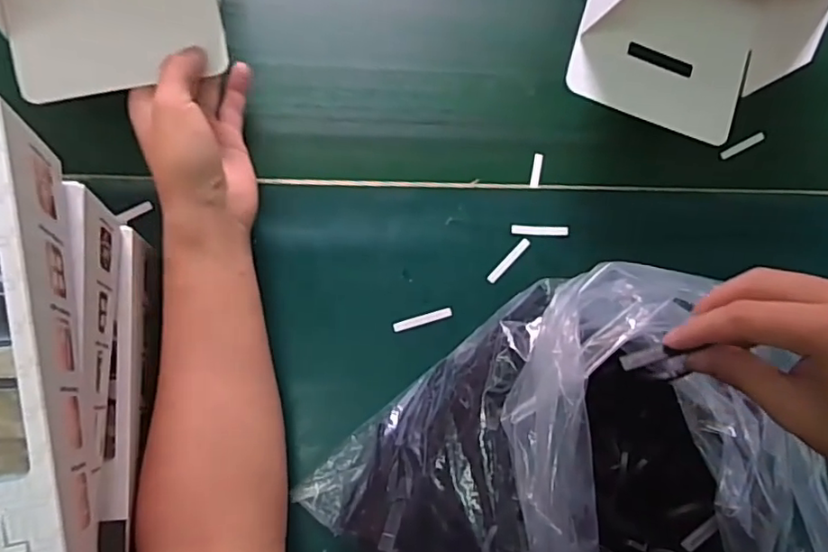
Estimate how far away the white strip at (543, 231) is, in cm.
46.6
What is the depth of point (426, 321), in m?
0.445
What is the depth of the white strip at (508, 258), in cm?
46.1
